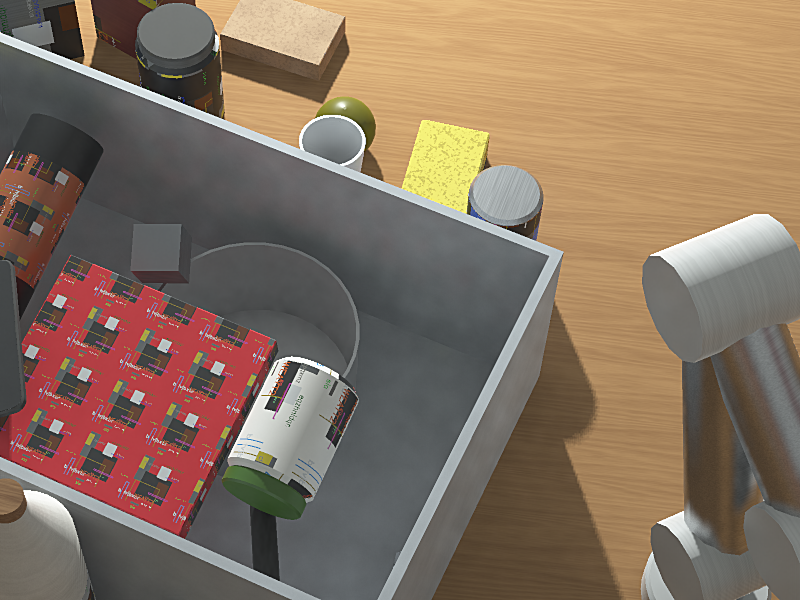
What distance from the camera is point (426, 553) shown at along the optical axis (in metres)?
1.46

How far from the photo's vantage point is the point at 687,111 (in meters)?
1.93

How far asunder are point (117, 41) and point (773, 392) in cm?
92.0

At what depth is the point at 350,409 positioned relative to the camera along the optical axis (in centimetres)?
148.7

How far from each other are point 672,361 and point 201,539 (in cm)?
50.2

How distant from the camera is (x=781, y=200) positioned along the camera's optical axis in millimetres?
1868

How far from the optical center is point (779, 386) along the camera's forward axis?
1338 mm

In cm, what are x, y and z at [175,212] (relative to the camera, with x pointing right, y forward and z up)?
(-22.8, 177.6, 8.9)

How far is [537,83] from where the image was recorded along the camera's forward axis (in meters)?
1.94

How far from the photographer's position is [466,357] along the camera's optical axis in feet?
5.73

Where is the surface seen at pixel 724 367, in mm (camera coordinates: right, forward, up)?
(249, 1342, -52)

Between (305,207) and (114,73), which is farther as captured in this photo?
(114,73)

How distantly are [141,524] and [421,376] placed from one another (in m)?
0.42

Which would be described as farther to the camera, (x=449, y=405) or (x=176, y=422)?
(x=449, y=405)

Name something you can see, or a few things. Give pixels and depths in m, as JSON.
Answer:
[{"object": "block", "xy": [161, 253], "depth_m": 1.607}, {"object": "jar", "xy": [181, 57], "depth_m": 1.765}]

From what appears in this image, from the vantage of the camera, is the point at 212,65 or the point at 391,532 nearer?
the point at 391,532

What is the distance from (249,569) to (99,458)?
0.707 feet

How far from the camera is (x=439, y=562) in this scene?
1.56 metres
